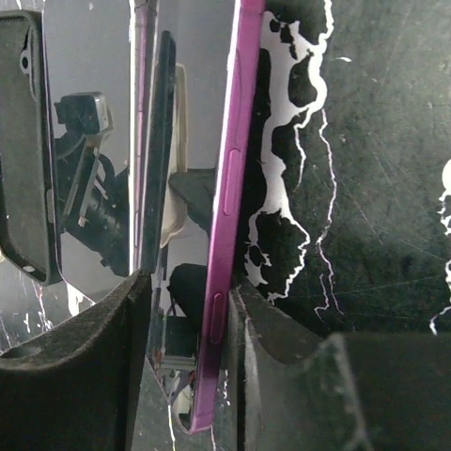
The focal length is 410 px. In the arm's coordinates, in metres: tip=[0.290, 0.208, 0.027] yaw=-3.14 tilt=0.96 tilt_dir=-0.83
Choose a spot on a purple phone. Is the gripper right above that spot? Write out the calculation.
Purple phone: at (196, 80)
Spot straight below the gripper: (186, 277)
Gap right in the picture ≈ 0.002 m
Gap up in the picture ≈ 0.068 m
Picture right, in the arm's axes = (cos(yaw), sin(yaw)) = (cos(-3.14), sin(-3.14)) = (-1.000, -0.002)
Picture up, in the arm's axes = (-sin(yaw), cos(yaw)) = (0.002, -1.000)
Move = gap right × picture right + gap up × picture up = 0.002 × (-1.000, -0.002) + 0.068 × (0.002, -1.000) = (-0.002, -0.068) m
Goal = tip + move = (0.290, 0.208) + (-0.002, -0.068) = (0.288, 0.140) m
Distance to move = √((-0.002)² + (-0.068)²) = 0.068 m
Lined up (within 0.02 m)? 0.068 ≥ 0.02, so no
